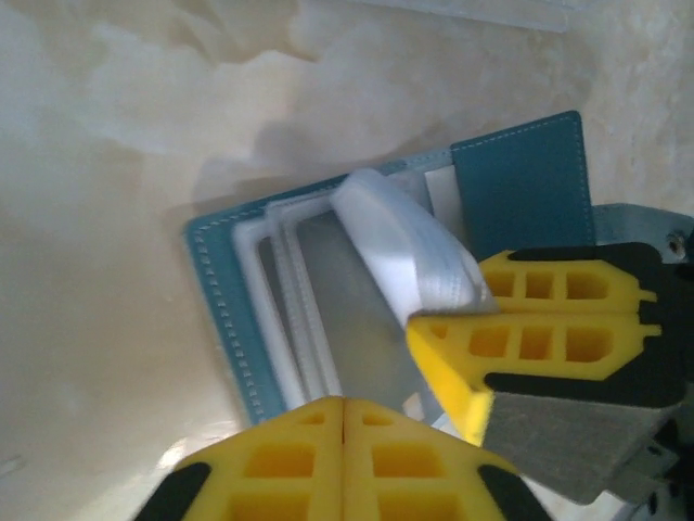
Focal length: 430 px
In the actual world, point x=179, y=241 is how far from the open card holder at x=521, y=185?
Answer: 11.7 cm
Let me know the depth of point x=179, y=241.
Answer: 11.2 cm
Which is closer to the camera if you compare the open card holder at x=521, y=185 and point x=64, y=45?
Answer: point x=64, y=45
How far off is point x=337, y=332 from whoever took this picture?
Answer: 13.7 cm
